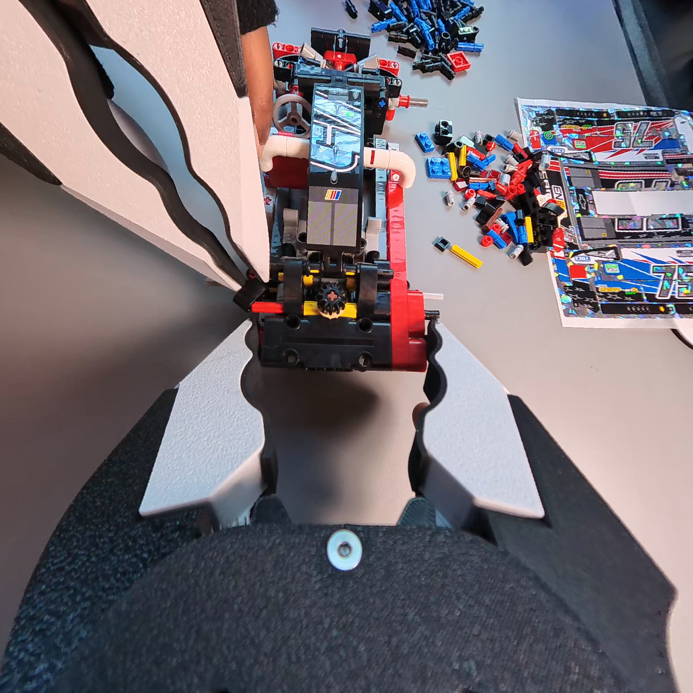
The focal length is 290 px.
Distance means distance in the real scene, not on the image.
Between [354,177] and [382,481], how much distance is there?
0.151m

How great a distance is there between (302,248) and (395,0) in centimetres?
29.2

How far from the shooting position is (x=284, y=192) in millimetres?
166

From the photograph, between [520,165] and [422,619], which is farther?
[520,165]

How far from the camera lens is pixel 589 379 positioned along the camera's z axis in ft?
0.620

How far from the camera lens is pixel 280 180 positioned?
0.510 feet

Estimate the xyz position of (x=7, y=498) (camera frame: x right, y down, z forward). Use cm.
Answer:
(-16.1, 7.2, 13.8)

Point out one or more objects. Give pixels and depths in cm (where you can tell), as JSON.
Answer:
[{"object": "small black connector", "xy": [250, 294], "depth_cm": 13.0}, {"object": "partly built lego car", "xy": [337, 240], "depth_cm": 12.5}, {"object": "red axle", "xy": [267, 307], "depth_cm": 13.0}, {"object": "sticker sheet", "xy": [622, 210], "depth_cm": 22.6}, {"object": "grey table", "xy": [525, 393]}, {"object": "yellow axle", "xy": [465, 256], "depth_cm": 19.8}]

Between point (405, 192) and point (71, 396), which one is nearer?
point (71, 396)

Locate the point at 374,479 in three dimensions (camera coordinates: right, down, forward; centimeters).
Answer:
(1.5, 7.2, 15.9)

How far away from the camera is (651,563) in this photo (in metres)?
0.160

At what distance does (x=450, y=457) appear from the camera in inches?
2.73

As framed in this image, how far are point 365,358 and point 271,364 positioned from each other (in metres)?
0.041

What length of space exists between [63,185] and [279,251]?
0.081m

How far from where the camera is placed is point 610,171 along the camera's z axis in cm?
23.5

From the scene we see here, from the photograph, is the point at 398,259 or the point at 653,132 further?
the point at 653,132

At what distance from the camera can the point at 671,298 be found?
208 millimetres

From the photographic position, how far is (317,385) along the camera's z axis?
6.63 inches
